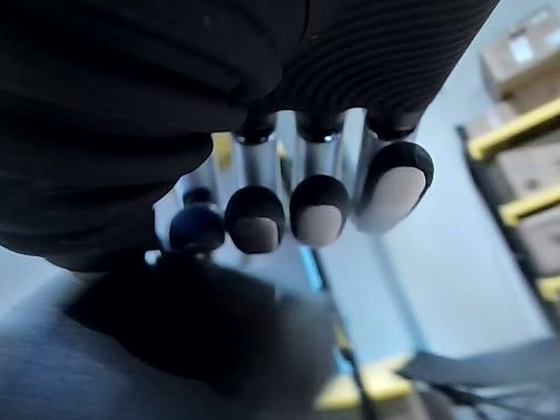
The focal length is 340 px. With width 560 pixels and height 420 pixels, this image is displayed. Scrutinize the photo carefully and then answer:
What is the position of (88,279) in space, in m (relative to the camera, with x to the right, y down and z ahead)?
(-0.077, 0.028, 0.131)

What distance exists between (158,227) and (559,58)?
4.289 ft

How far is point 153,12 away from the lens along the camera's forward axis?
1.94 inches

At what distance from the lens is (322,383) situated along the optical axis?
0.457 feet

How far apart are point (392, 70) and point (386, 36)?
11mm

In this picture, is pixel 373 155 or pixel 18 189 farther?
pixel 373 155

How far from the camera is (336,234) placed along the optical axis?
12.8cm

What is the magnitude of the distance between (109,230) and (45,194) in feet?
0.07

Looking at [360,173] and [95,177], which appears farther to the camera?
[360,173]

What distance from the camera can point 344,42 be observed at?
0.07 metres

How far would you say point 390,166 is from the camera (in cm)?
10.3

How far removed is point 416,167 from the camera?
10.3cm

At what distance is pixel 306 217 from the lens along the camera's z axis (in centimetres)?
12.0

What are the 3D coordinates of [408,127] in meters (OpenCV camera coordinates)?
(0.037, -0.023, 0.102)

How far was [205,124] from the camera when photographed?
73mm

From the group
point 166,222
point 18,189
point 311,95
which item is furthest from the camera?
point 166,222

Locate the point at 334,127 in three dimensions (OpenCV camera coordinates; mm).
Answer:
(17, -26, 110)

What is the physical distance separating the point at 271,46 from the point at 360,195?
0.216ft

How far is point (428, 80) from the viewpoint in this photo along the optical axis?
8.5 cm

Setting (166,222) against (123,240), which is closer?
(123,240)

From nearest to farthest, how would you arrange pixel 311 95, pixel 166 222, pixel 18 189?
pixel 18 189
pixel 311 95
pixel 166 222

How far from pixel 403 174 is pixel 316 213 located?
0.03 m

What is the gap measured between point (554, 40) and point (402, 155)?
126.4 centimetres
